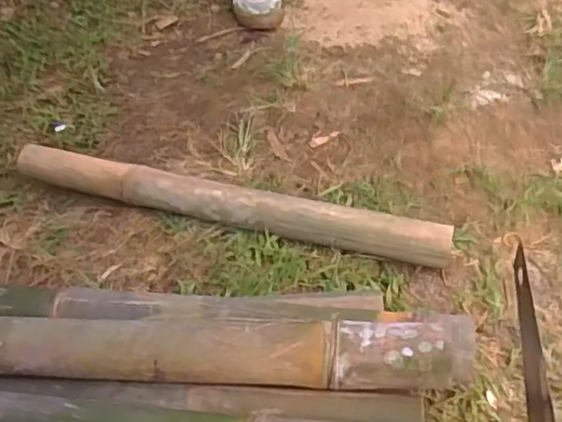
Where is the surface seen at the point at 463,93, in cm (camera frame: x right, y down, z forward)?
(30.8, -19.8, 109.7)

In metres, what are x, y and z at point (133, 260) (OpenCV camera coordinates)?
(-0.218, 0.073, 0.936)

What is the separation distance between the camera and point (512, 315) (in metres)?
0.837

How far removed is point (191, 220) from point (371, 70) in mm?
503

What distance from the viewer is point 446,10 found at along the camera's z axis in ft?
4.602

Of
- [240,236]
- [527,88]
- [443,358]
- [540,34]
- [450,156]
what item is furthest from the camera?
[540,34]

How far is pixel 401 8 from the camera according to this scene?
1.401 m

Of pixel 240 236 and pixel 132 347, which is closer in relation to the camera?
pixel 132 347

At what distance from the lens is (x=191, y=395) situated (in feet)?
2.098

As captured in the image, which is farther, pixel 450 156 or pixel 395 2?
pixel 395 2

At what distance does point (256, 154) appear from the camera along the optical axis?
1050 millimetres

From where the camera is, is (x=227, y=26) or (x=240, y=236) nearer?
(x=240, y=236)

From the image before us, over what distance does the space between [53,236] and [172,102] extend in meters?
0.360

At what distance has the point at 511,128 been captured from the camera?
1.125 meters

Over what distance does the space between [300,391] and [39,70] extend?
901mm

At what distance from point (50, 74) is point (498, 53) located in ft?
2.943

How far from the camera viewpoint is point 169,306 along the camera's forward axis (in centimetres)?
72.8

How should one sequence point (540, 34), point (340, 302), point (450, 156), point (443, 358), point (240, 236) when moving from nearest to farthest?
point (443, 358)
point (340, 302)
point (240, 236)
point (450, 156)
point (540, 34)

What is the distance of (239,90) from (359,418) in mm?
693

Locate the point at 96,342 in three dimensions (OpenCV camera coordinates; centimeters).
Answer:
(-18.5, 13.1, 63.1)

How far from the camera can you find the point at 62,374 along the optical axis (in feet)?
2.136

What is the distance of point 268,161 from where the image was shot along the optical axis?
1.034 metres

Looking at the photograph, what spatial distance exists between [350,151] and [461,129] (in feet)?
0.637
